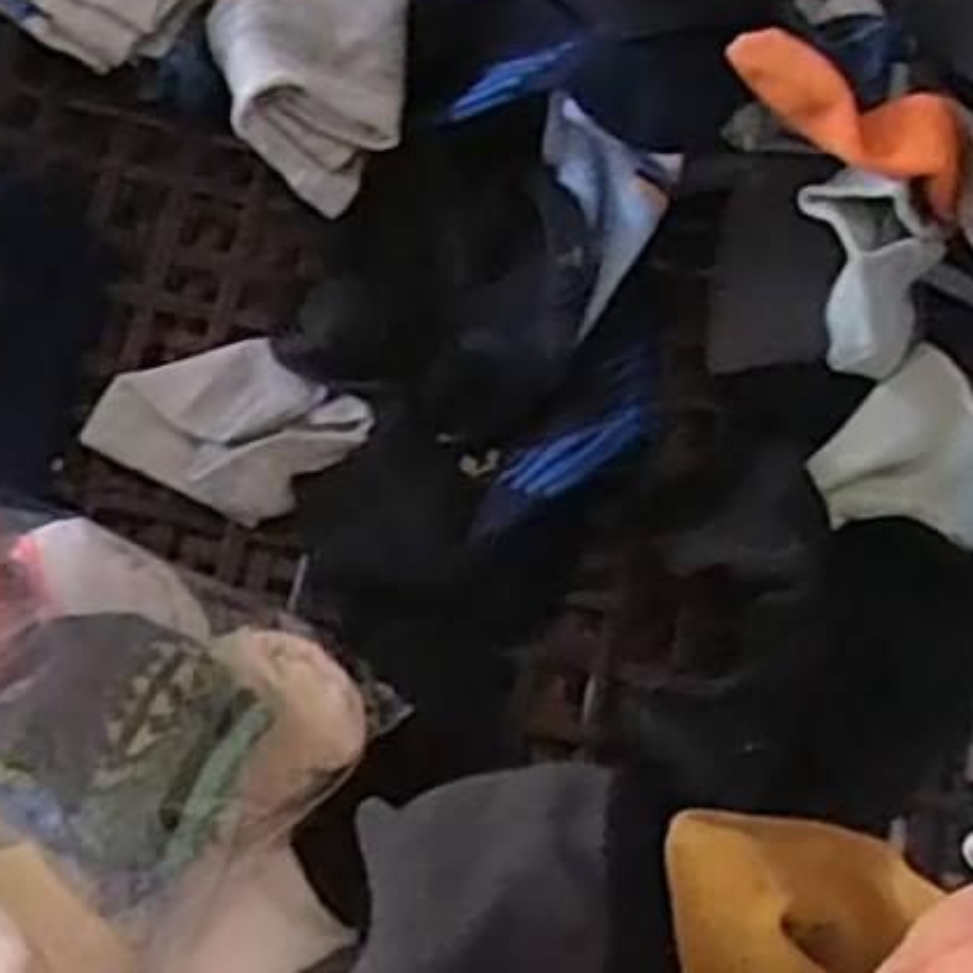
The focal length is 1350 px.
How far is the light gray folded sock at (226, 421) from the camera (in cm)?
53.1
